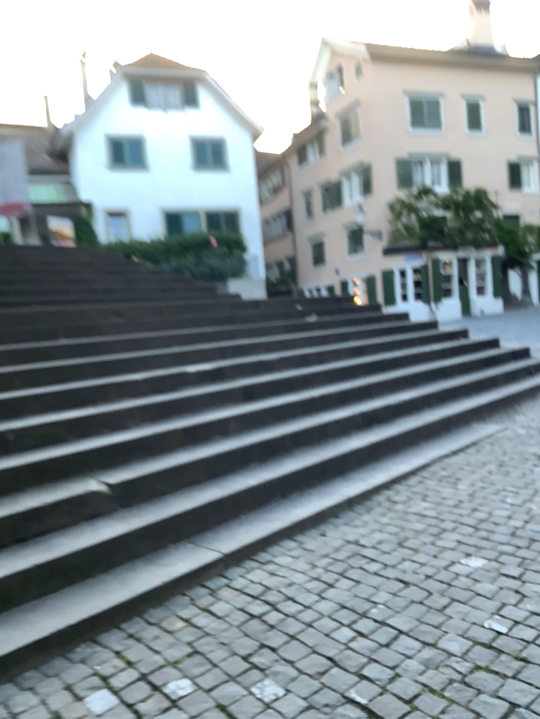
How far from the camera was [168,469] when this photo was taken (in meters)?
3.65

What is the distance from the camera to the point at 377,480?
3973mm

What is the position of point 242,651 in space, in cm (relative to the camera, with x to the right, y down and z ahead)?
(-10, 111, 224)

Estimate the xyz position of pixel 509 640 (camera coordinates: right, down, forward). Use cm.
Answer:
(87, 105, 220)

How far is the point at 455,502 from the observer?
3.57 meters

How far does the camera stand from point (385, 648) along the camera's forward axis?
86.6 inches

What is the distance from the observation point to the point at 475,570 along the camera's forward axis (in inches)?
107

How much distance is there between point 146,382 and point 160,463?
127 cm

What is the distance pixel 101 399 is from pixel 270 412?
1.28m

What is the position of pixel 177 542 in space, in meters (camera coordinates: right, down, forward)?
(-0.47, 0.97, 3.09)

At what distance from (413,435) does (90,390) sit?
2.55 m

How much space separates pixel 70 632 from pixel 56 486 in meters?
1.00

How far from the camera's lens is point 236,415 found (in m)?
4.51

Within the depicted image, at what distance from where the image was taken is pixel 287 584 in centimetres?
272

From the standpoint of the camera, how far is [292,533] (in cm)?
327

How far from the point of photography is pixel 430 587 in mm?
2598

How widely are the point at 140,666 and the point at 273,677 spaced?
491 millimetres

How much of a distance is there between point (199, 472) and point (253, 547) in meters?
0.78
